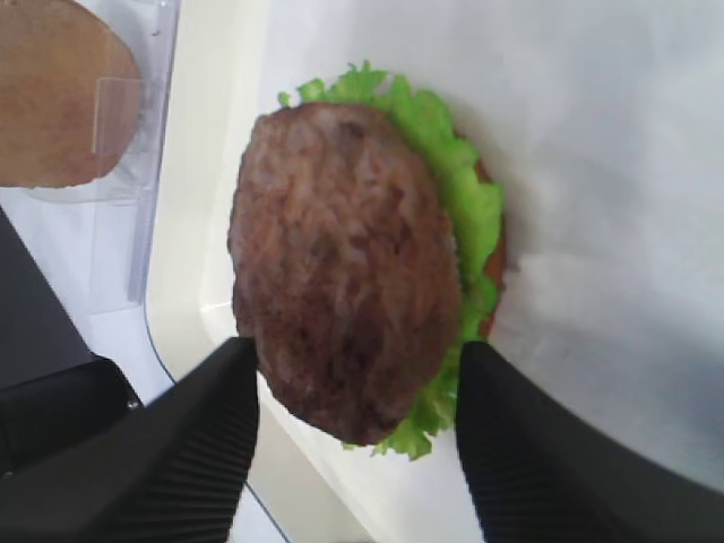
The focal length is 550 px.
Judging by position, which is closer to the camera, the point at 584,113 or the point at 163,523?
the point at 163,523

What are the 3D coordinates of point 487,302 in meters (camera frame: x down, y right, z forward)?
(0.012, 0.030, 0.134)

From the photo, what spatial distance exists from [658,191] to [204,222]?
0.648 feet

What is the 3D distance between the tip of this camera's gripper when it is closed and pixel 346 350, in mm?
19

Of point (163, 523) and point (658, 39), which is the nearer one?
point (163, 523)

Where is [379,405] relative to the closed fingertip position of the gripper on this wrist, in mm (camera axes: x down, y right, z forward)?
(12, 4, 14)

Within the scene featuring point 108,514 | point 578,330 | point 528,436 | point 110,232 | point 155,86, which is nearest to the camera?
point 108,514

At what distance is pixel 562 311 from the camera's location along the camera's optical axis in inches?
5.76

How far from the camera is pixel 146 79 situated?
280 millimetres

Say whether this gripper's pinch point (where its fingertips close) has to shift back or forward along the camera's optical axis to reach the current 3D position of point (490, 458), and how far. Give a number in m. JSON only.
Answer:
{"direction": "back", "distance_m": 0.024}

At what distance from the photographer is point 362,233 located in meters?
0.13

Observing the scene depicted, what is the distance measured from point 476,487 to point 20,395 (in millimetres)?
393

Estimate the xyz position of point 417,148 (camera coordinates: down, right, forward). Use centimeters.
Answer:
(-2.6, 1.3, 13.8)

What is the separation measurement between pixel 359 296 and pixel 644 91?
80 mm

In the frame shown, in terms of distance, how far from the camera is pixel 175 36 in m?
0.21

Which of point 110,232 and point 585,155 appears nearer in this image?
point 585,155

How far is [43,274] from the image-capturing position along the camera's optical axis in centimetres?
48.1

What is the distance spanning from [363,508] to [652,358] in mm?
133

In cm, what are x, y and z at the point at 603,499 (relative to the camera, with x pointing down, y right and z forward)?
(2.7, 2.6, 6.2)

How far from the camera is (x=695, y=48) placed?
4.56 inches

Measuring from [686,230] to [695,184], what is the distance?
1.0cm

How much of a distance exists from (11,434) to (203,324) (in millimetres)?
199

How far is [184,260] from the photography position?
0.881ft

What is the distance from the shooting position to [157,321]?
0.900ft

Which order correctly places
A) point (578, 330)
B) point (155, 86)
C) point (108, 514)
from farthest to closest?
point (155, 86)
point (578, 330)
point (108, 514)

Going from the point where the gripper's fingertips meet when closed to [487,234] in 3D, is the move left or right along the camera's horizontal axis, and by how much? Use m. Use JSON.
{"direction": "right", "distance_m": 0.029}

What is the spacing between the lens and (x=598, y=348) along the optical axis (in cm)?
14.1
